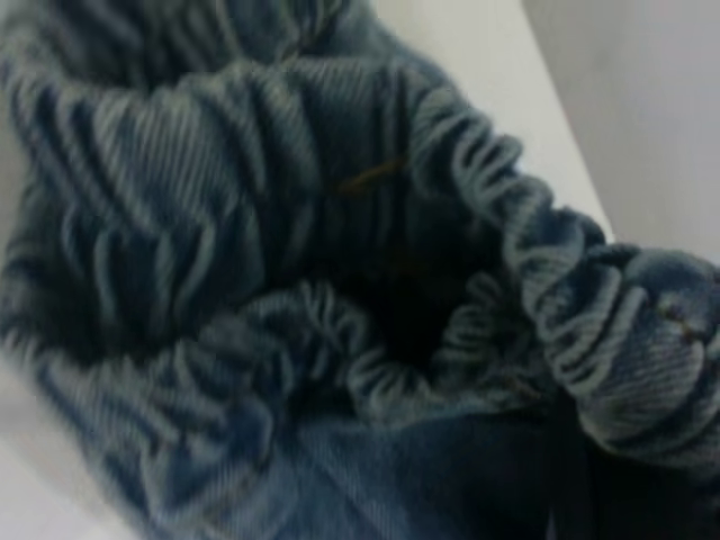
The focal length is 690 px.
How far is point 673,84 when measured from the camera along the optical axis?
316 millimetres

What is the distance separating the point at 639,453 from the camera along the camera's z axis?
3.87 inches

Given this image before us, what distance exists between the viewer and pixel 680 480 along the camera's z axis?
0.096m

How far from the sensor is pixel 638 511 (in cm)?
8.7

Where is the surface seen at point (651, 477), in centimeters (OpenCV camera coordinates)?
(3.9, 2.7, 9.6)

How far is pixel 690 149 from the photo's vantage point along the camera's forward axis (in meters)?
0.336

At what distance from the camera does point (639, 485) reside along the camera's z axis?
0.307 ft

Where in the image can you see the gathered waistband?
(281, 168)

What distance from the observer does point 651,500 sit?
0.090m

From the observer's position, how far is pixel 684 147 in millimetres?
336
